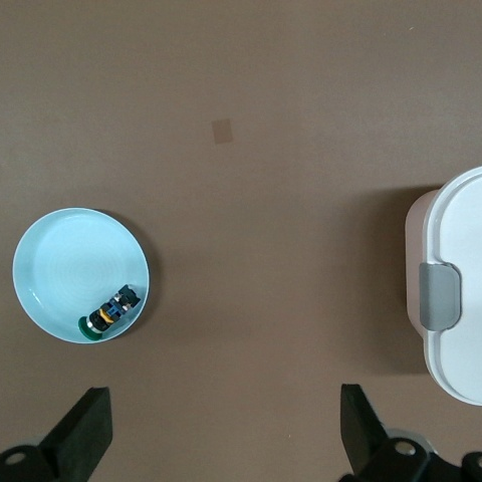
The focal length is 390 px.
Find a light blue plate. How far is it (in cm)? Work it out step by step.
Position in the image: (76, 255)
Opposite edges: (13, 275), (148, 275)
Span in pixels = 148 - 13 = 135 px
Physical span ~ 18.6 cm
Distance = focal length * physical span / span in pixels = 390 * 18.6 / 135 = 53.7 cm
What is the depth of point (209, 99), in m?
0.497
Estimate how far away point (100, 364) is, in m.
0.557
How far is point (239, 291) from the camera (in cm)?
53.1
